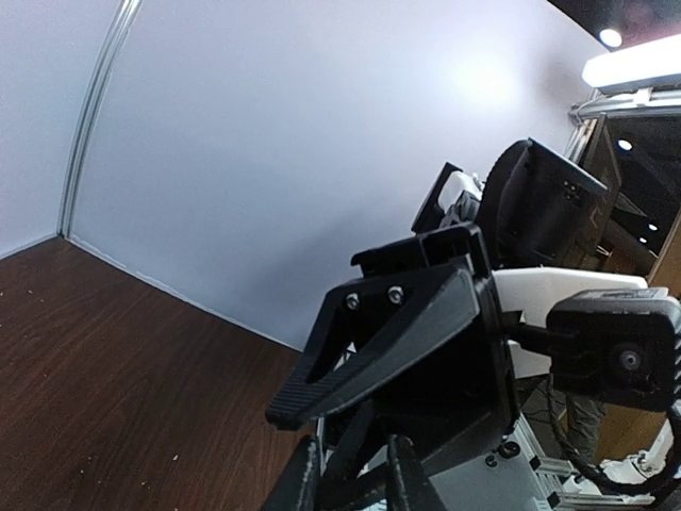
[request] Determine the additional camera distance of point (511, 296) over point (402, 495). In millimetres, please.
[reply] The gap is 91 millimetres.
[request] If I'm looking through this camera, how far away is point (175, 494) (millimetres)?
[reply] Approximately 328 millimetres.
[request] Give me the direct distance from point (216, 129) to point (402, 495). In millimetres, please.
[reply] Estimated: 733 millimetres.
[request] In this image, is point (241, 244) over 1000 millimetres away from the camera?
[reply] no
[request] What's the depth of point (216, 129) in this frame (millimetres)?
[reply] Looks like 657 millimetres.
